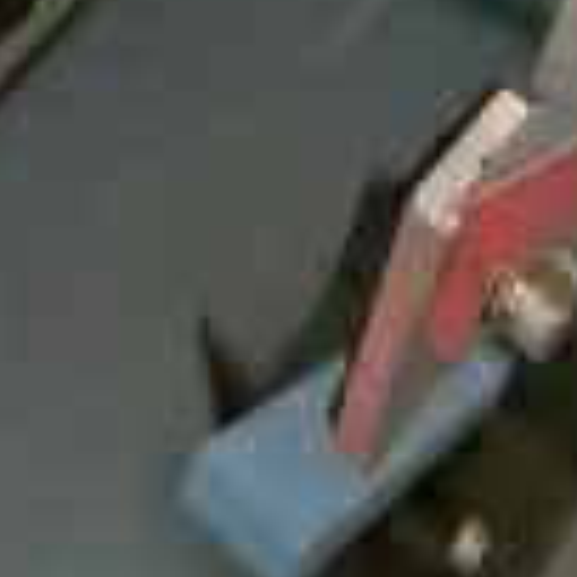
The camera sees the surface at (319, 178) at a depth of 44.0 cm.
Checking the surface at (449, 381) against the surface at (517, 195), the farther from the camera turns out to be the surface at (449, 381).
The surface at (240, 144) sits 45.3 cm from the camera.
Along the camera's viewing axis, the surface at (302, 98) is 46.2 cm out.
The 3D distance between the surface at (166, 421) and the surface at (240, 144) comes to 12.1 cm.
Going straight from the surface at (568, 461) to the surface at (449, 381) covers 5.6 cm.
